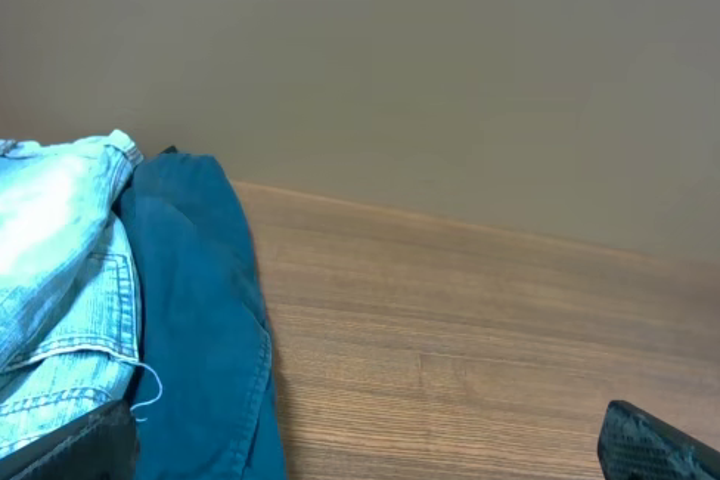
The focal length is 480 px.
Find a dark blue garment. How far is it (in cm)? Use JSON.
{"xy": [210, 468], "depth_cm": 21.9}
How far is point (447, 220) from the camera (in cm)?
63.0
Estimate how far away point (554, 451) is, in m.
0.33
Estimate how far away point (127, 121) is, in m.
0.57
